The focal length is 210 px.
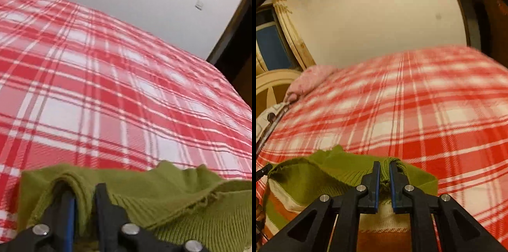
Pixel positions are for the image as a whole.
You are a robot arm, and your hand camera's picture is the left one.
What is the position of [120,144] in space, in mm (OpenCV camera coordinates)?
(-6, 22, 240)

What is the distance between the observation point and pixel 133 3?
1.63 m

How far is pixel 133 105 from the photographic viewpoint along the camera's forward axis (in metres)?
0.32

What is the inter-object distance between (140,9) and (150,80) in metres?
1.56

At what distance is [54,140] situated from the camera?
0.19 meters

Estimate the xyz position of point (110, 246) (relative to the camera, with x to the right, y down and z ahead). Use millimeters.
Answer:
(-4, 46, 69)

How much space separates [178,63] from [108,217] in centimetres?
80.7

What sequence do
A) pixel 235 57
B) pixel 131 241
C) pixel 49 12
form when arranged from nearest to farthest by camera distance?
pixel 131 241 < pixel 49 12 < pixel 235 57

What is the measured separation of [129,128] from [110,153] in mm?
61

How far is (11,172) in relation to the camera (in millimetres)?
145

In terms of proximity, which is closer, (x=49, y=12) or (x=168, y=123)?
(x=168, y=123)

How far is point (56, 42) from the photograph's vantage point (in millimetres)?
375

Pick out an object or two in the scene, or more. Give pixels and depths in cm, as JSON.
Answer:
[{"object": "small sweater", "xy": [173, 201], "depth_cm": 17.8}]

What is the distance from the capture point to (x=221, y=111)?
584 mm

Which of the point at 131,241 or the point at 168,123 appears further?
the point at 168,123

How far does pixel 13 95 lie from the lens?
0.673 feet

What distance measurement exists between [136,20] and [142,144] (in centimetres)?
179.8

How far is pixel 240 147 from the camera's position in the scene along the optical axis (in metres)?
0.45
